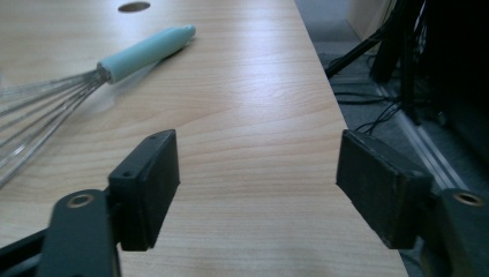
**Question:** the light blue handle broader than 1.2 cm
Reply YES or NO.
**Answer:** YES

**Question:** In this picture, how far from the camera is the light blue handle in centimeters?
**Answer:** 25.3

